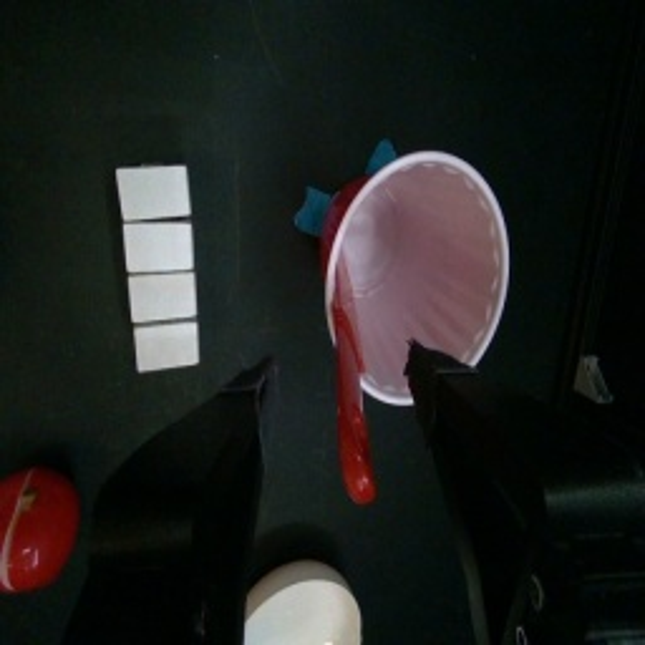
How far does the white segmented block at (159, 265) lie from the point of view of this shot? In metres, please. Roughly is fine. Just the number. 0.23
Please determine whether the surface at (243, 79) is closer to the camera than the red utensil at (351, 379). No
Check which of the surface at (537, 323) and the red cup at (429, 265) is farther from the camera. surface at (537, 323)
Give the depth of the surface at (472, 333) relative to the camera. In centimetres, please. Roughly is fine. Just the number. 23
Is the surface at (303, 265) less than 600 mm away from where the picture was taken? Yes
